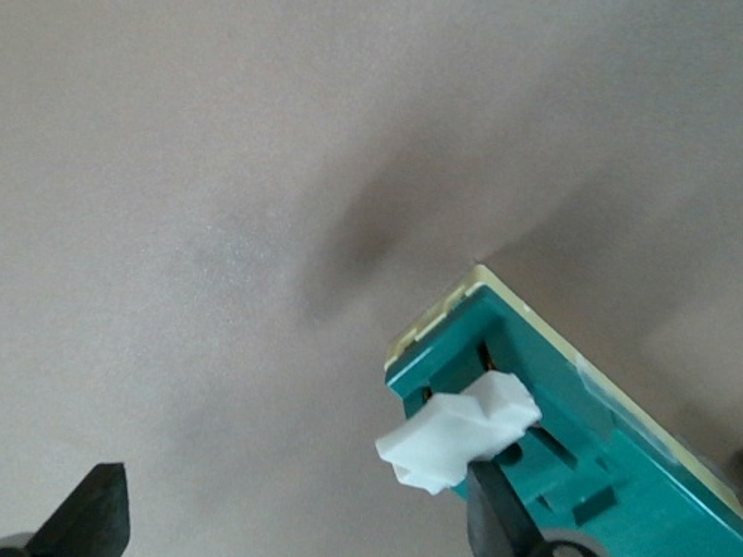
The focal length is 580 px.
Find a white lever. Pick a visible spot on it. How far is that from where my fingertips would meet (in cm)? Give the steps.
Where the fingertips would meet: at (298, 470), depth: about 16.4 cm
White lever: at (460, 437), depth: about 14.1 cm
Forward = object depth - fingertip depth = 14.1 - 16.4 = -2.3 cm
Right of the fingertips: about 4.1 cm
Down from the fingertips: about -1.6 cm
Total distance = sqrt(forward^2 + right^2 + down^2) = sqrt((-2.3)^2 + 4.1^2 + (-1.6)^2) = 5.0 cm
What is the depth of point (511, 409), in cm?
13.7
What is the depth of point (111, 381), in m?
0.229
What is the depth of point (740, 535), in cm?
16.6
